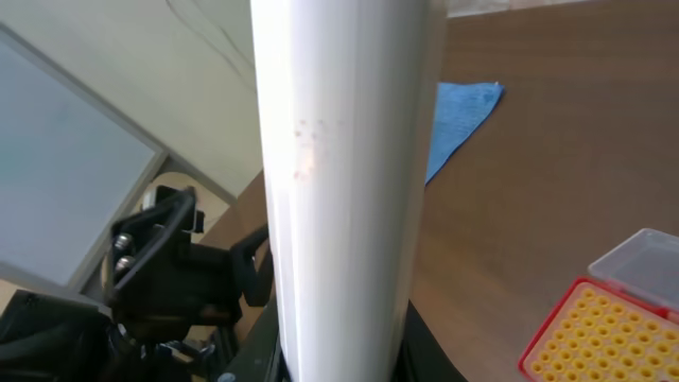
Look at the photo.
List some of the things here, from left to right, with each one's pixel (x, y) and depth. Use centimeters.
blue cloth: [459, 109], 53.3 cm
red yellow ice tray: [595, 333], 22.9 cm
clear plastic container: [645, 266], 27.8 cm

